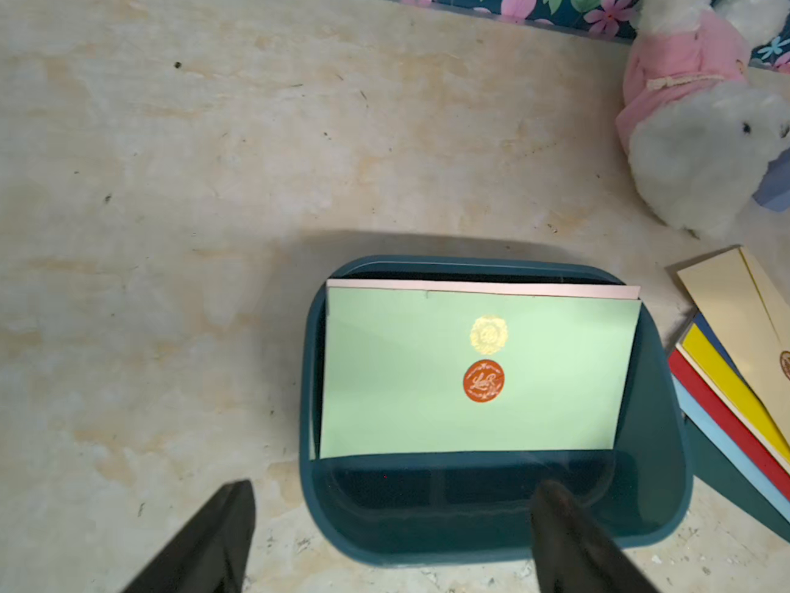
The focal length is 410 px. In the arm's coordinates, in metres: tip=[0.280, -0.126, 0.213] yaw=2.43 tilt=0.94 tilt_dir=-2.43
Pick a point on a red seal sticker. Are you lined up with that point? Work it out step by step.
Red seal sticker: at (484, 374)
Where the gripper would land if lowered vertically: (341, 490)
Gap right in the picture ≈ 0.086 m
Gap up in the picture ≈ 0.064 m
Picture right, in the arm's axes = (cos(yaw), sin(yaw)) = (cos(2.43), sin(2.43)) = (-0.757, 0.653)
Picture up, in the arm's axes = (-sin(yaw), cos(yaw)) = (-0.653, -0.757)
Move = gap right × picture right + gap up × picture up = 0.086 × (-0.757, 0.653) + 0.064 × (-0.653, -0.757) = (-0.107, 0.008) m
Goal = tip + move = (0.280, -0.126) + (-0.107, 0.008) = (0.173, -0.118) m
Length of the move = √((-0.107)² + 0.008²) = 0.107 m
Lined up (within 0.02 m)? 0.107 ≥ 0.02, so no
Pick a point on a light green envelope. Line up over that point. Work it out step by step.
Light green envelope: at (399, 351)
Where the gripper would land if lowered vertically: (341, 490)
Gap right in the picture ≈ 0.027 m
Gap up in the picture ≈ 0.072 m
Picture right, in the arm's axes = (cos(yaw), sin(yaw)) = (cos(2.43), sin(2.43)) = (-0.757, 0.653)
Picture up, in the arm's axes = (-sin(yaw), cos(yaw)) = (-0.653, -0.757)
Move = gap right × picture right + gap up × picture up = 0.027 × (-0.757, 0.653) + 0.072 × (-0.653, -0.757) = (-0.067, -0.037) m
Goal = tip + move = (0.280, -0.126) + (-0.067, -0.037) = (0.213, -0.163) m
Length of the move = √((-0.067)² + (-0.037)²) = 0.077 m
Lined up already (within 0.02 m)? 0.077 ≥ 0.02, so no
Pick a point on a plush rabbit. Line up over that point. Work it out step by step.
Plush rabbit: at (704, 130)
Where the gripper would land if lowered vertically: (341, 490)
Gap right in the picture ≈ 0.279 m
Gap up in the picture ≈ 0.250 m
Picture right, in the arm's axes = (cos(yaw), sin(yaw)) = (cos(2.43), sin(2.43)) = (-0.757, 0.653)
Picture up, in the arm's axes = (-sin(yaw), cos(yaw)) = (-0.653, -0.757)
Move = gap right × picture right + gap up × picture up = 0.279 × (-0.757, 0.653) + 0.250 × (-0.653, -0.757) = (-0.374, -0.007) m
Goal = tip + move = (0.280, -0.126) + (-0.374, -0.007) = (-0.094, -0.133) m
Length of the move = √((-0.374)² + (-0.007)²) = 0.374 m
Lined up already (within 0.02 m)? 0.374 ≥ 0.02, so no
